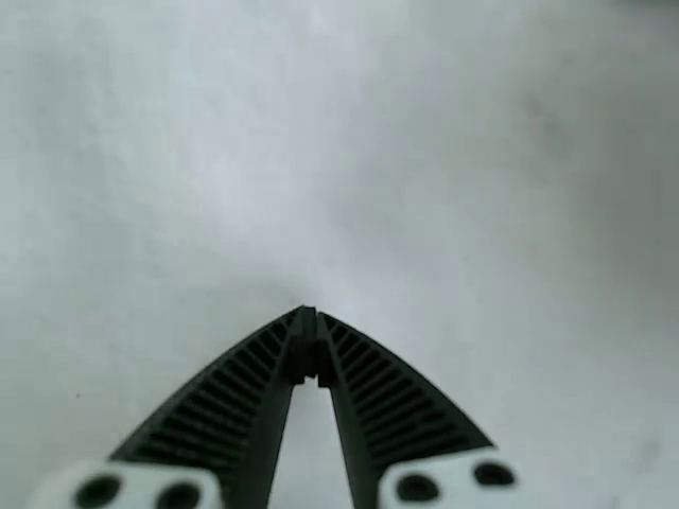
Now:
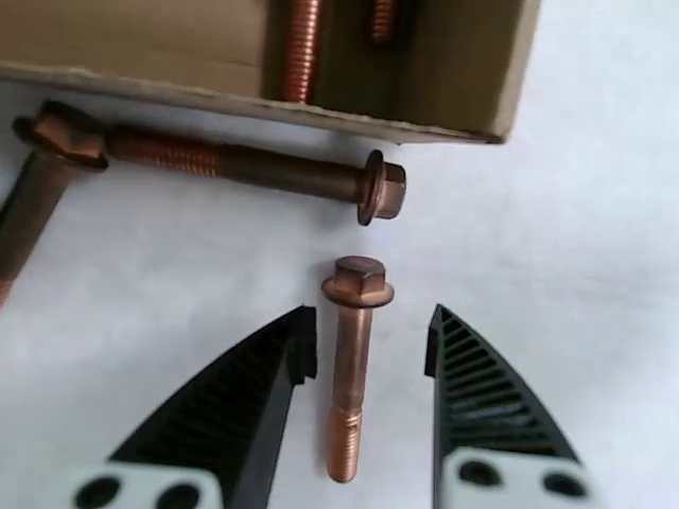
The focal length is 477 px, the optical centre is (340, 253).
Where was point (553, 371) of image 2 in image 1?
out of view
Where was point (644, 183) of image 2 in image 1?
out of view
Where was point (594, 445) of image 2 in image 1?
out of view
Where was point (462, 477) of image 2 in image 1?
on the gripper
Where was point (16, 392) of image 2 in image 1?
out of view
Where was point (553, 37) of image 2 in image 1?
out of view
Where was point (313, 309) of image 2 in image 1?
on the gripper
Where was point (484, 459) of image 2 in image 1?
on the gripper
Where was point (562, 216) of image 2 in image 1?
out of view
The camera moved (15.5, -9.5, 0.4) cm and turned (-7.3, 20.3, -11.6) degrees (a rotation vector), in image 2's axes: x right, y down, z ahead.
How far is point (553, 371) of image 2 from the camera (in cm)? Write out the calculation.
Same point in image 1: out of view, so can't triangulate
Depth ≈ 17.7 cm
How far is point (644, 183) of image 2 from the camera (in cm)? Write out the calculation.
Same point in image 1: out of view, so can't triangulate
Depth ≈ 17.0 cm
